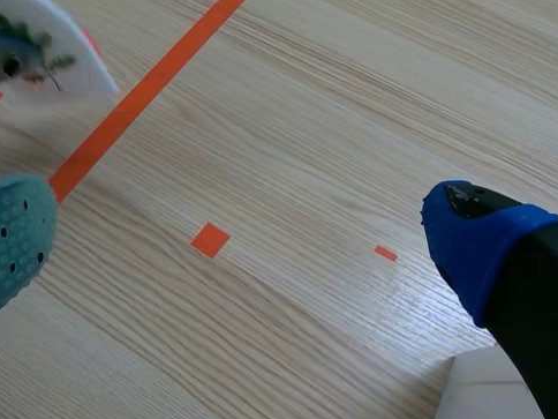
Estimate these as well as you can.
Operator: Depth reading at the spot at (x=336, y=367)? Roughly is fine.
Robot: 28 cm
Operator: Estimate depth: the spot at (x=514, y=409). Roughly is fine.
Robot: 20 cm
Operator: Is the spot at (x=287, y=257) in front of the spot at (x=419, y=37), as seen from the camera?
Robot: yes
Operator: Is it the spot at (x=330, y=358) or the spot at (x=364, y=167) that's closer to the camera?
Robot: the spot at (x=330, y=358)
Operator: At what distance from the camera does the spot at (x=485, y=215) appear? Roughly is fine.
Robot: 9 cm
